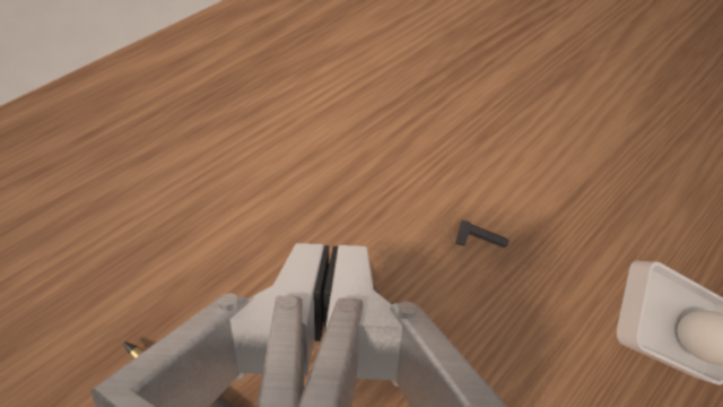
(1) Would a 20 cm advance of the TCP along its approach vector fall short of the hex key?
a: No b: Yes
Solution: a: No
(2) What's the spacing between the jaw tips and the ball?
a: 71 cm b: 150 cm c: 34 cm
Solution: c: 34 cm
(3) Please give the horizontal and the vertical move that line up the jaws with the tray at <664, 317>.
a: left: 28 cm, up: 14 cm b: left: 28 cm, down: 14 cm c: right: 28 cm, up: 14 cm d: right: 28 cm, down: 14 cm
Solution: d: right: 28 cm, down: 14 cm
(4) Is point <318, 63> right of the gripper or left of it?
a: left b: right
Solution: a: left
(5) how do i move the hand so it points straight at point <502, 390>, left/right and up/down
a: right: 11 cm, up: 15 cm b: right: 11 cm, down: 15 cm c: left: 11 cm, up: 15 cm d: left: 11 cm, down: 15 cm
Solution: b: right: 11 cm, down: 15 cm
(6) In the end effector frame, what up/down move lines me up with point <318, 63>?
a: down: 6 cm b: up: 6 cm
Solution: b: up: 6 cm
(7) What lateral offset do the fingertips have to make up to be aligned with the hex key?
a: left: 9 cm b: right: 9 cm
Solution: b: right: 9 cm
